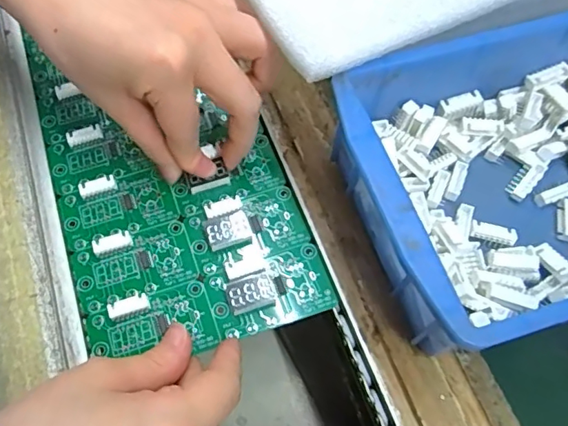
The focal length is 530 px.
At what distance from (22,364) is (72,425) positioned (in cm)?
7.3

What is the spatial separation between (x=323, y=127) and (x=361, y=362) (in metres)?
0.132

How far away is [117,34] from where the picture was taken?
9.01 inches

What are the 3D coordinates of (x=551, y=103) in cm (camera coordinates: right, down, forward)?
(13.9, -5.7, 29.7)

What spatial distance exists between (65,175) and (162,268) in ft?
0.279

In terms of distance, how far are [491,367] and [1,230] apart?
25.4cm

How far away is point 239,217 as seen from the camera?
11.39 inches

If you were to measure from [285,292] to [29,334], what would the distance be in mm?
130

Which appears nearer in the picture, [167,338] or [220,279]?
[167,338]

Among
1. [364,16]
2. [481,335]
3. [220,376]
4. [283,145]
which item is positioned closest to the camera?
[481,335]

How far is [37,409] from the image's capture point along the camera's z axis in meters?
0.190

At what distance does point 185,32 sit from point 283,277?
12.9 centimetres

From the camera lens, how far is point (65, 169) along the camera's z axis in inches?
11.83

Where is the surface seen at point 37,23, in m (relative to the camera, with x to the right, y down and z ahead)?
(-0.115, -0.089, 0.238)

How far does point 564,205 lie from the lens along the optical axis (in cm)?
28.0

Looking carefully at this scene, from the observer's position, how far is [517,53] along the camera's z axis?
0.912ft

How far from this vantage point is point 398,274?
251 millimetres

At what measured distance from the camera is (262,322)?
26.7 centimetres

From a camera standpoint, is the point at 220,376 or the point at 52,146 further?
the point at 52,146

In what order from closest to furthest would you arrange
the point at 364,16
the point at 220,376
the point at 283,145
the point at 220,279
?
1. the point at 220,376
2. the point at 364,16
3. the point at 220,279
4. the point at 283,145

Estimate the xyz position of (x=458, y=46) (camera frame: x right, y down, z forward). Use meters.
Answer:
(0.079, -0.077, 0.257)

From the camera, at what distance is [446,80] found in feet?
0.896

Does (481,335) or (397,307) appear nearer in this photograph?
(481,335)
